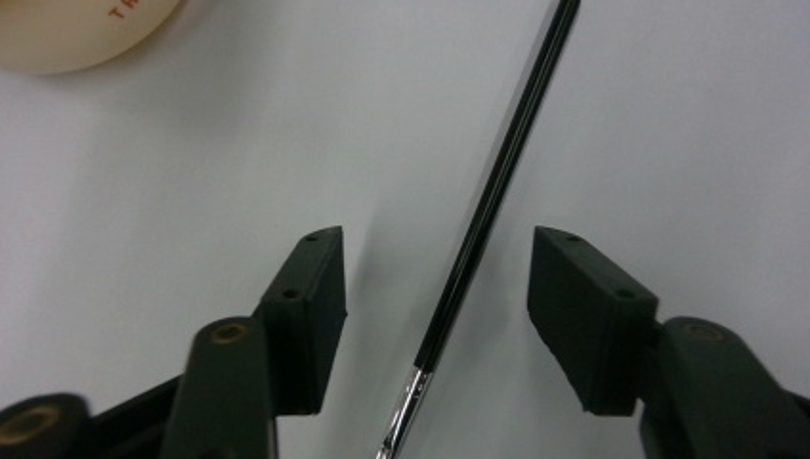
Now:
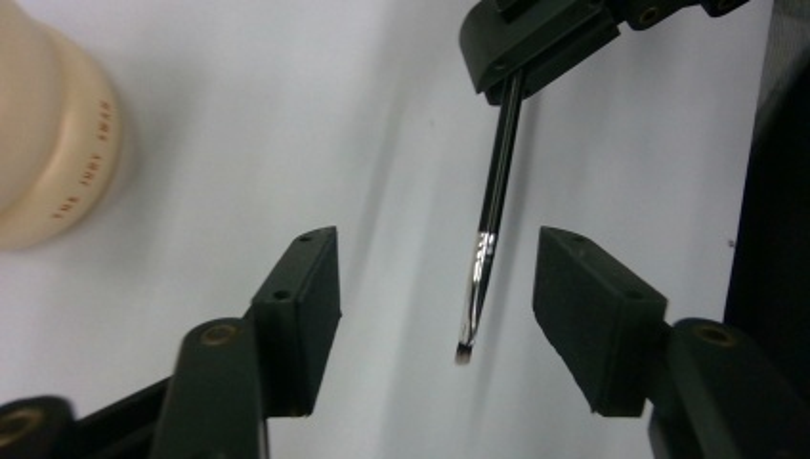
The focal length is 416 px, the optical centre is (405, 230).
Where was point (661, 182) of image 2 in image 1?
out of view
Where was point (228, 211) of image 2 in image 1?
[355, 34]
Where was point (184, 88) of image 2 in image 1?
out of view
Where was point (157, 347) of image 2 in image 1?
[242, 232]
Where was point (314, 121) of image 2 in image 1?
out of view
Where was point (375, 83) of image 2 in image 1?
out of view
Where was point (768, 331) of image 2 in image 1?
out of view
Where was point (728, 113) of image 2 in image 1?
out of view
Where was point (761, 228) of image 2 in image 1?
out of view
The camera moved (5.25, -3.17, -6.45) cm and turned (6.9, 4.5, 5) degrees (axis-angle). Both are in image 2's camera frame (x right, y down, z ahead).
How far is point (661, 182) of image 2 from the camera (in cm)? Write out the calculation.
Match in image 1: out of view, so can't triangulate
Depth by eye ≈ 18.9 cm
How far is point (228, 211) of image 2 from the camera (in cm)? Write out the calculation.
Match in image 1: (355, 34)
Lens distortion: small
Without the rotation = (355, 34) rotated by (-6.9, -4.5, -5) degrees = (310, 96)
Parallax in y = 96 − 211 = -115 px
Pixels from centre = 96 − 230 = -134 px
Depth = (focal length × move down − pixels from centre × move ahead) / parallax = (416 × (-3.17) − (-134) × (-6.45)) / (-115) = (-1318.72 − 864.3) / (-115) = -2183.02 / (-115) = 19.0 cm
